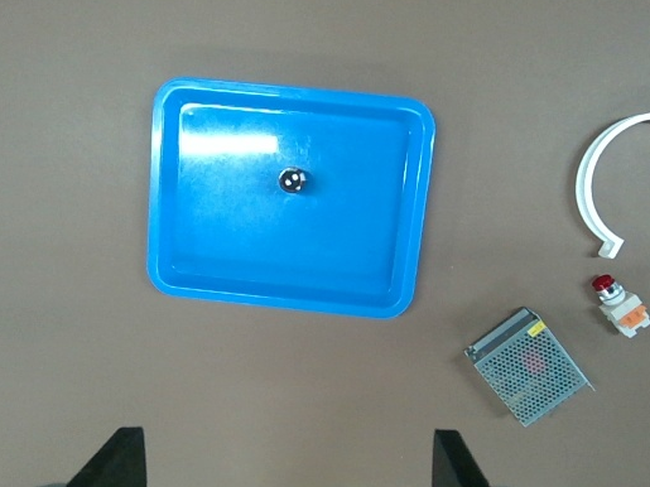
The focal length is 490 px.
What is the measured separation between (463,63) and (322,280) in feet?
1.030

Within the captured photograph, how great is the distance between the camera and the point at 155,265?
0.610 meters

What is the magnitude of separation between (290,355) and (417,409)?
186 mm

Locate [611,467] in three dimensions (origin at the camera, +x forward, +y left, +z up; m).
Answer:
(0.656, -0.395, -0.309)

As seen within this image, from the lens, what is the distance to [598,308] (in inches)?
24.73

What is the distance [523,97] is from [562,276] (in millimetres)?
229

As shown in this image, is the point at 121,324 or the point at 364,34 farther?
the point at 121,324

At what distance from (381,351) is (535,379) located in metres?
0.195

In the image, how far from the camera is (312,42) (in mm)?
596

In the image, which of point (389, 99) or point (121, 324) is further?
point (121, 324)

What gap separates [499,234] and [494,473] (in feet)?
1.096

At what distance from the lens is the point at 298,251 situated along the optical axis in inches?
24.69

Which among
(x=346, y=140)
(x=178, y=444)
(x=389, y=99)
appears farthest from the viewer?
(x=178, y=444)

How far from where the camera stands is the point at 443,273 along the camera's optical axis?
0.627 metres

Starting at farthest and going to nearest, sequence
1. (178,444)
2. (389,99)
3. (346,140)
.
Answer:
1. (178,444)
2. (346,140)
3. (389,99)

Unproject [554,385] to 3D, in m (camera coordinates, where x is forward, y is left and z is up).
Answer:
(0.605, -0.288, -0.178)

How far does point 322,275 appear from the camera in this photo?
2.066ft

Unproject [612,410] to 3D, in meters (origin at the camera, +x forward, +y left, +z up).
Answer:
(0.645, -0.387, -0.225)

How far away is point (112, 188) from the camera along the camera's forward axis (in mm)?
624

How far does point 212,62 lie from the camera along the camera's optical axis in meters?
0.602

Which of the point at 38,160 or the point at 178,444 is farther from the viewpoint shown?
the point at 178,444

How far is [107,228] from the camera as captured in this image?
0.630 metres

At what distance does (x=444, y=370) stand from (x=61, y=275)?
52.4 centimetres
